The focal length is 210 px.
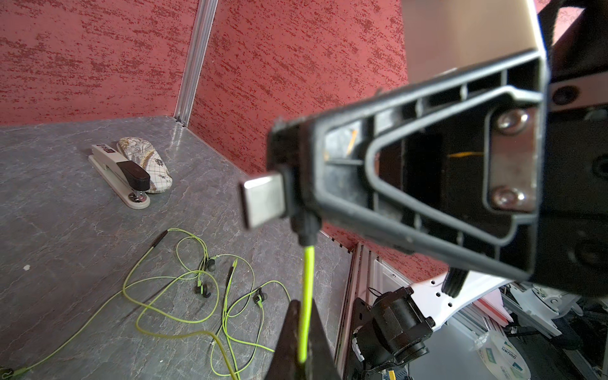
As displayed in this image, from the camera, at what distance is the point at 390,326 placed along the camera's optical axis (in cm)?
33.8

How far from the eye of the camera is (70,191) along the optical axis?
35.7 centimetres

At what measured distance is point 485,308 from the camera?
70.4cm

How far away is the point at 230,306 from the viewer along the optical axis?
0.35 meters

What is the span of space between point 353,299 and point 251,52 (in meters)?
0.68

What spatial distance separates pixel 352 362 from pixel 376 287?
22.1 centimetres

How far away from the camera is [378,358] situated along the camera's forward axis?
0.34m

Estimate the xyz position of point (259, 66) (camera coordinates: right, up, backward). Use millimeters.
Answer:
(-122, 334, -621)

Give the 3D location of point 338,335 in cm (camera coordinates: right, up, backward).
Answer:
(7.1, -26.8, -41.4)

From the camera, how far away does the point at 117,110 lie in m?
0.56

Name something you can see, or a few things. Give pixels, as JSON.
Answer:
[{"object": "cable", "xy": [308, 280]}]

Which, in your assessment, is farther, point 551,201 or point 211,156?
point 211,156

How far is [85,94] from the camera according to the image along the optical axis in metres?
0.48

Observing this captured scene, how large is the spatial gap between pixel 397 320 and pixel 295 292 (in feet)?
0.64

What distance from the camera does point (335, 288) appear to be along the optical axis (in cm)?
49.9

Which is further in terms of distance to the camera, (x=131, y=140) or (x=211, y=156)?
(x=211, y=156)

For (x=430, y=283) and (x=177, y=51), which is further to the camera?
(x=177, y=51)

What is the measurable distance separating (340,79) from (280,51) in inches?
7.27
